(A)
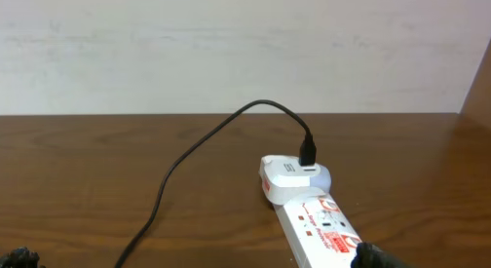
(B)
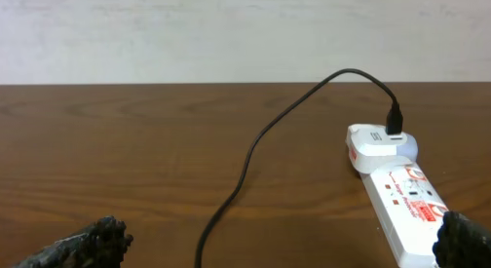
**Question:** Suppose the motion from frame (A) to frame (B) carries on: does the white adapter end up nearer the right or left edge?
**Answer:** right

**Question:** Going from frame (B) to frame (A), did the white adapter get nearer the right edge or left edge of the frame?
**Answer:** left edge

